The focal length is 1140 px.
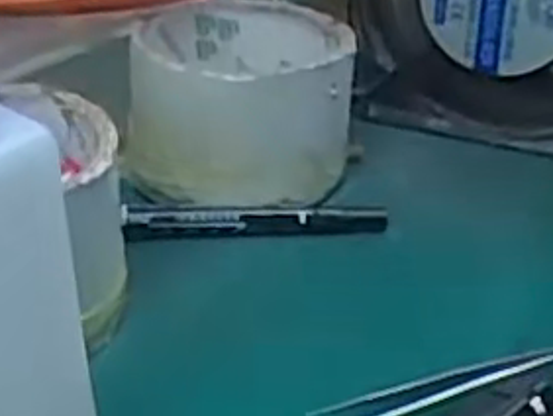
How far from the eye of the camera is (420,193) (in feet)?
1.403

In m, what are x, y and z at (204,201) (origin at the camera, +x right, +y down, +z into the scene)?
(-0.025, -0.002, 0.400)

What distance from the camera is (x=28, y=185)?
23.4 cm

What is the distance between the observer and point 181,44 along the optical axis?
17.44 inches

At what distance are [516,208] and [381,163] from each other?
2.24 inches

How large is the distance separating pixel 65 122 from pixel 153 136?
49 millimetres

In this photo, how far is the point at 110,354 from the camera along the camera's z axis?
1.091 feet

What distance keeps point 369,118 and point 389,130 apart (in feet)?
0.041

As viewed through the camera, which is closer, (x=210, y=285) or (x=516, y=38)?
(x=210, y=285)

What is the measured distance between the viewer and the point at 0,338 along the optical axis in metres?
0.241

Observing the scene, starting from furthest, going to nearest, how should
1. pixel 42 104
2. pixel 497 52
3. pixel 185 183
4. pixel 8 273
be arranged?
pixel 497 52, pixel 185 183, pixel 42 104, pixel 8 273

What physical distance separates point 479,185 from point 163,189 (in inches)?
4.63

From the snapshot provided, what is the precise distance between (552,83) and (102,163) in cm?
20.1

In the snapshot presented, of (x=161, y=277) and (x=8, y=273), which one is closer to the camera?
(x=8, y=273)

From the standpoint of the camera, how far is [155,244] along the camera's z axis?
38.5cm

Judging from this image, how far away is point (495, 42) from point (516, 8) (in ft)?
0.051

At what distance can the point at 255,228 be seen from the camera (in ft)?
1.293

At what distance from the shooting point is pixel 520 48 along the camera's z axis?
43.8 centimetres

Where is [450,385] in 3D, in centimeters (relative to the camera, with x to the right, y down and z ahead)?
(4.7, 4.8, 31.4)

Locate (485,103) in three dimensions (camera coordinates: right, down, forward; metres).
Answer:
(0.082, -0.041, 0.463)

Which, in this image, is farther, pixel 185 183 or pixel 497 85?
pixel 497 85

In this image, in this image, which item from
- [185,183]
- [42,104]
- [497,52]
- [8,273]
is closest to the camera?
[8,273]

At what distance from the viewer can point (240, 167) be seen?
1.306 ft
